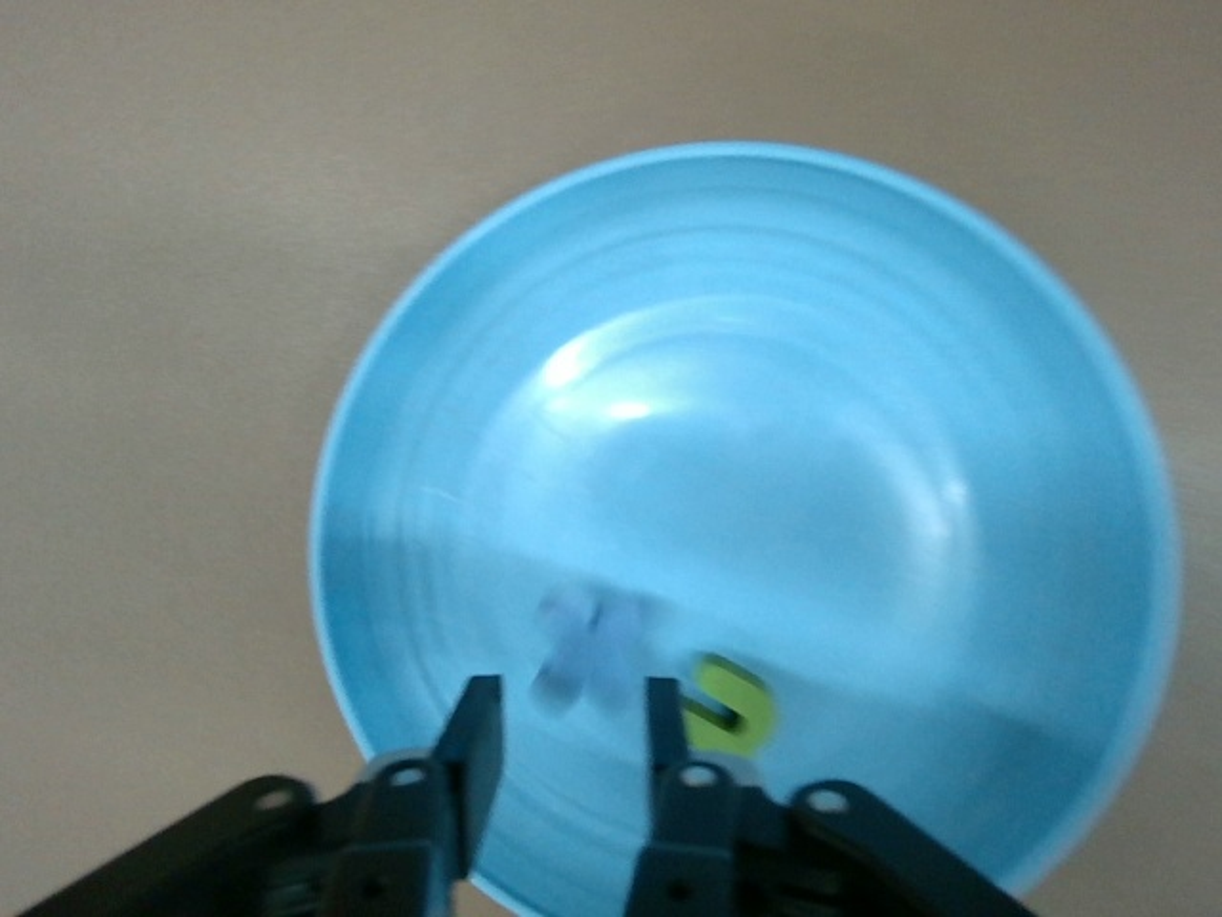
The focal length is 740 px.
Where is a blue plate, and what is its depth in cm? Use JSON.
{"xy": [764, 344], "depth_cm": 18.9}
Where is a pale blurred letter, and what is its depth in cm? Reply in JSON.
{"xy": [589, 646], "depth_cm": 20.2}
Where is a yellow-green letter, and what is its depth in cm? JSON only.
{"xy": [726, 702], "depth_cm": 19.4}
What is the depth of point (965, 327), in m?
0.173
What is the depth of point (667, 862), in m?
0.090
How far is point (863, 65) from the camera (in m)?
0.184
